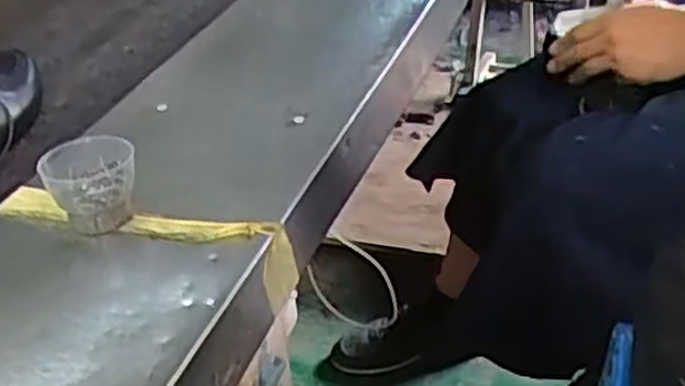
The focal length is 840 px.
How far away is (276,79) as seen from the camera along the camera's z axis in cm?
80.5

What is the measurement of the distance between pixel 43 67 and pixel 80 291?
492mm

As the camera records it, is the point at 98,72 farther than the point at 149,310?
Yes

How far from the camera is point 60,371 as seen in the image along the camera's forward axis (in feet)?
1.552

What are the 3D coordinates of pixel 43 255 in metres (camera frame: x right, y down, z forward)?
(-0.203, 0.043, 0.567)

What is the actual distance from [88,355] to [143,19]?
65.5cm

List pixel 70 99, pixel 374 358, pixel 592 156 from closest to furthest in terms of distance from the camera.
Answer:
pixel 70 99 → pixel 592 156 → pixel 374 358

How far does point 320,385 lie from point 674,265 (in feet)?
2.561

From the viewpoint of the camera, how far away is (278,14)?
899 millimetres

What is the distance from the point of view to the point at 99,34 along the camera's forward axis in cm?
100.4

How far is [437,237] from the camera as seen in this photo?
4.983 ft

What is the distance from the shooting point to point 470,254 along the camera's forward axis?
1.159 meters

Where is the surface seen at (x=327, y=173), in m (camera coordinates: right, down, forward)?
(-0.012, -0.016, 0.676)

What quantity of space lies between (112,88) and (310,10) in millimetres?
237

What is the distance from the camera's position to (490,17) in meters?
2.312

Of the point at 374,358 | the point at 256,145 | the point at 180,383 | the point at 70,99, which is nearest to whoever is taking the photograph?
the point at 180,383

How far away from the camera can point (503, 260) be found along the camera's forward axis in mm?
998

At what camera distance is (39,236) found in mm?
585

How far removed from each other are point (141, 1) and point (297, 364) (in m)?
0.664

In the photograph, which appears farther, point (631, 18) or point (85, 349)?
point (631, 18)

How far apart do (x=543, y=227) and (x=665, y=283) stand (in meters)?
0.260

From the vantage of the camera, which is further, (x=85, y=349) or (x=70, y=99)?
(x=70, y=99)

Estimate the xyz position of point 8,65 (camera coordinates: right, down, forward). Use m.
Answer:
(-0.343, -0.130, 0.854)
